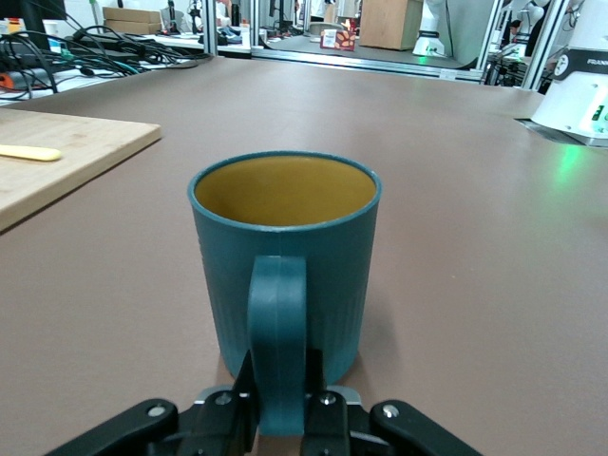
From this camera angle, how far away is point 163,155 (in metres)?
0.45

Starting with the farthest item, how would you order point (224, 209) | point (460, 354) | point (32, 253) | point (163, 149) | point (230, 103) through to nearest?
1. point (230, 103)
2. point (163, 149)
3. point (32, 253)
4. point (460, 354)
5. point (224, 209)

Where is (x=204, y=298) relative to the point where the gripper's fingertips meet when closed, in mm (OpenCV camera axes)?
(-54, -20, 66)

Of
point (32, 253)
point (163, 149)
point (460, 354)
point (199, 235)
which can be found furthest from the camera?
point (163, 149)

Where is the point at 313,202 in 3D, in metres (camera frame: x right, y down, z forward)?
(0.003, -0.014, 0.184)

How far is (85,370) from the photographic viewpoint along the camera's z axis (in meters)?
0.18

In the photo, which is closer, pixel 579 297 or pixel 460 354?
pixel 460 354

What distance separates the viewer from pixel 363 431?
0.356 ft

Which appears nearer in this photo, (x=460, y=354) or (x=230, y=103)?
(x=460, y=354)

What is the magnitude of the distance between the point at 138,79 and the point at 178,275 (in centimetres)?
81.8

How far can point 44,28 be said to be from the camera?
0.88 meters

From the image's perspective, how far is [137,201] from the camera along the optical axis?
33.6cm

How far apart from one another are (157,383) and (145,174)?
273mm

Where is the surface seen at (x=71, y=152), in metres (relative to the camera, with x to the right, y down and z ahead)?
(-0.247, -0.083, 0.384)

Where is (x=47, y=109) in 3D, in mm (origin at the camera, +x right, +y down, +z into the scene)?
(-413, -195, 581)

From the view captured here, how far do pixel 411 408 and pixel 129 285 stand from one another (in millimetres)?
192

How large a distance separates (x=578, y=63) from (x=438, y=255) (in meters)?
0.65

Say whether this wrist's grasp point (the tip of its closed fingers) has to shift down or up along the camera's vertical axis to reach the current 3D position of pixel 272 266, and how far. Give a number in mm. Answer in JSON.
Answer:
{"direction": "up", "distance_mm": 51}

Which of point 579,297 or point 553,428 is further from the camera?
point 579,297

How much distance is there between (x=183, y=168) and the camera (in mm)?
414

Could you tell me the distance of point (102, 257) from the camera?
258 mm

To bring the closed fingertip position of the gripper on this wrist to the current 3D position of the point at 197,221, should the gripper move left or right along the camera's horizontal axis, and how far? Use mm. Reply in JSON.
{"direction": "left", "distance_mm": 30}

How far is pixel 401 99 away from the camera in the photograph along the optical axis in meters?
0.92

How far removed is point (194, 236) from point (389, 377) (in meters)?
0.18

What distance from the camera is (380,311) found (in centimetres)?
23.3

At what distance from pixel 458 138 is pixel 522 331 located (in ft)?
1.59

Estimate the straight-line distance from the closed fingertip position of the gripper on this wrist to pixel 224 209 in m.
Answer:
0.08
